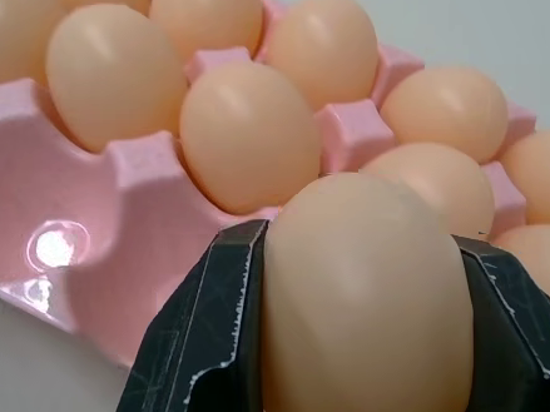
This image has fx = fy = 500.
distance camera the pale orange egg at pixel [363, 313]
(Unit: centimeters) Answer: around 6.8 cm
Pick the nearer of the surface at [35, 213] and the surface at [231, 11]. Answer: the surface at [35, 213]
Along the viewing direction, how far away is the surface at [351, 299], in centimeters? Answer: around 6.9 cm
